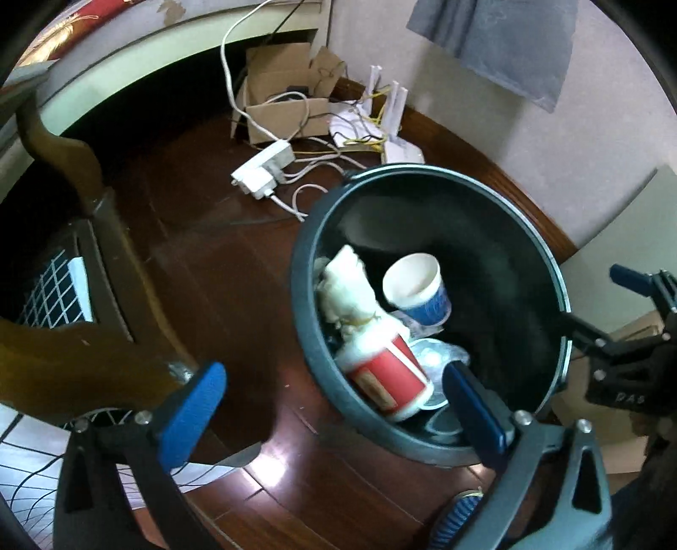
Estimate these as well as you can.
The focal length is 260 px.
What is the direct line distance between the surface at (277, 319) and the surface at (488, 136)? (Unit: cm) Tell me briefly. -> Taking depth into account, the surface at (277, 319) and the surface at (488, 136) are 63.8 centimeters apart.
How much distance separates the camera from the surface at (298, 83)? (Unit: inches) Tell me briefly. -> The surface at (298, 83) lies at roughly 23.7 inches from the camera.
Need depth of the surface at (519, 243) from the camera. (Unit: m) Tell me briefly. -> Relative to the camera, the surface at (519, 243) sits at a depth of 0.204 meters.
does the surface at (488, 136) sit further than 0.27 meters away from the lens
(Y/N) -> Y
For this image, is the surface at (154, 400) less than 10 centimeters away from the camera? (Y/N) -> N
